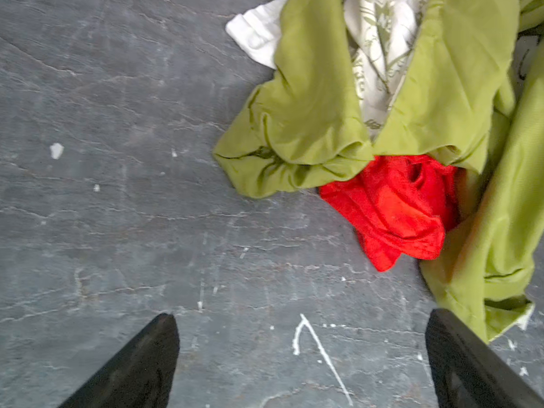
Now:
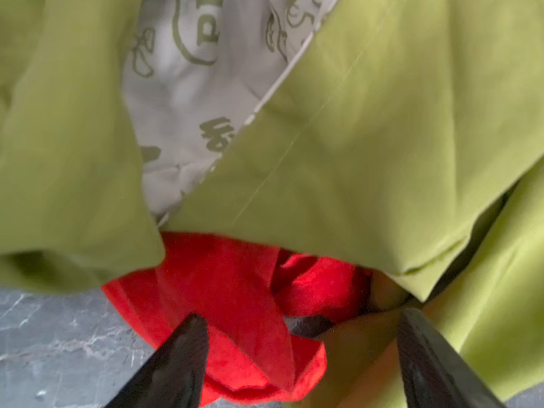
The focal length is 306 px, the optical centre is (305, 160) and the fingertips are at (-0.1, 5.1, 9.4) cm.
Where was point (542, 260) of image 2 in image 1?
[538, 143]
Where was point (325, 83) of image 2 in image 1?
[413, 92]
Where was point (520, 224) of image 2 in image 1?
[519, 131]
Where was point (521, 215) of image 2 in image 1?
[518, 127]
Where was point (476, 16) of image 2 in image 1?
[459, 52]
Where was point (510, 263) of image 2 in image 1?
[522, 148]
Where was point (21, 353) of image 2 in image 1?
[308, 238]
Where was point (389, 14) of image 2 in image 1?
[429, 60]
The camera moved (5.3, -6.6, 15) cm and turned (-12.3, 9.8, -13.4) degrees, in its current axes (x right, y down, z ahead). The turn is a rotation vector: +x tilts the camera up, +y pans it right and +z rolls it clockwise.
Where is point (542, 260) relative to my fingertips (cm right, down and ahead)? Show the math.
In image 1: (538, 143)
Lens distortion: small
Corrected for the turn = (538, 143) rotated by (12.3, -9.8, 13.4) degrees = (472, 126)
Parallax in y = 126 - 260 = -134 px
Pixels from centre = 126 - 160 = -34 px
Depth = (focal length · move down - pixels from centre · move ahead) / parallax = (306 · (-6.6) - (-34) · 15) / (-134) = (-2019.6 - (-510)) / (-134) = -1509.6 / (-134) = 11.3 cm
Right of the camera ≈ 8.8 cm
Down from the camera ≈ 3.5 cm
Offset = (right, down, depth) - fingertips = (8.8, 3.5, 11.3) - (-0.1, 5.1, 9.4) = (8.9, -1.6, 1.9) cm
If I closed now, would that point be between the fingertips? no
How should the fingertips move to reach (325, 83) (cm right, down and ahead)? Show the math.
In image 1: (413, 92)
Lens distortion: small
Corrected for the turn = (413, 92) rotated by (12.3, -9.8, 13.4) degrees = (383, 46)
Parallax in x = 383 - 325 = 58 px
Pixels from centre = 383 - 305 = 78 px
Depth = (focal length · move right - pixels from centre · move ahead) / parallax = (306 · 5.3 - 78 · 15) / 58 = (1621.8 - 1170) / 58 = 451.8 / 58 = 7.8 cm
Right of the camera ≈ 0.5 cm
Down from the camera ≈ -1.8 cm
Offset = (right, down, depth) - fingertips = (0.5, -1.8, 7.8) - (-0.1, 5.1, 9.4) = (0.6, -6.9, -1.6) cm
If I closed now, would that point be between the fingertips? no
